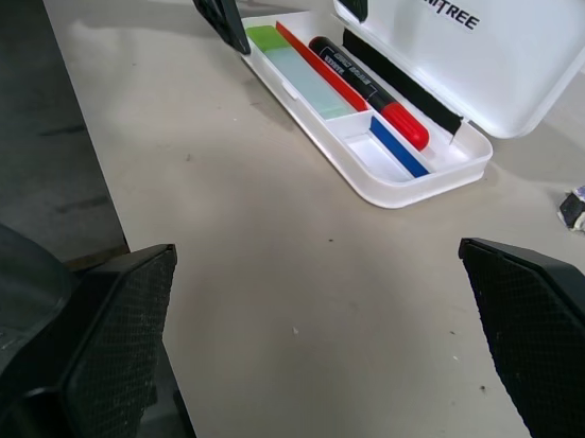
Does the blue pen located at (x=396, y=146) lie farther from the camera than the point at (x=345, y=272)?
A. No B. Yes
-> B
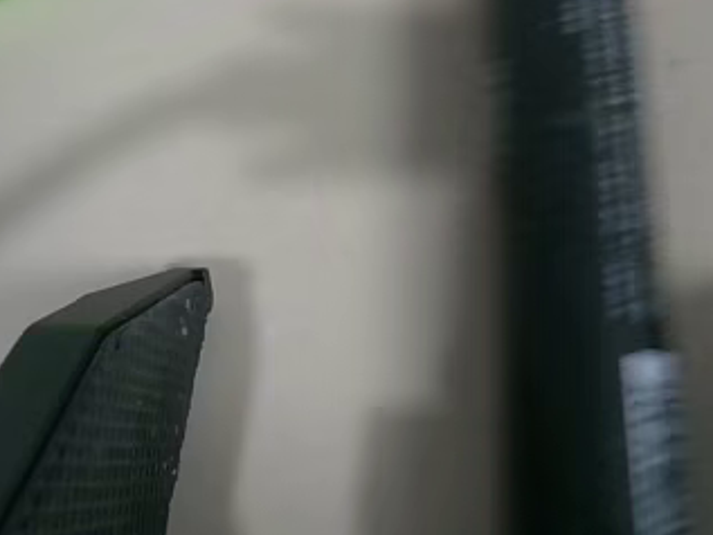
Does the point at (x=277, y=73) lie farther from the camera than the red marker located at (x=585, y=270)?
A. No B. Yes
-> B
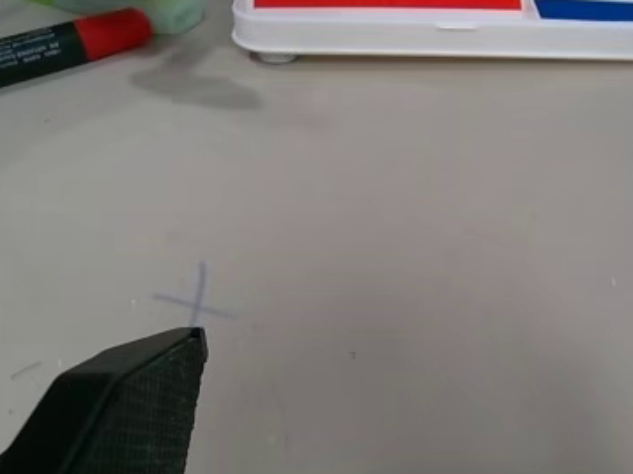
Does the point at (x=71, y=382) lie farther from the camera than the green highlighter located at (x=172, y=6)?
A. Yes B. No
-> B
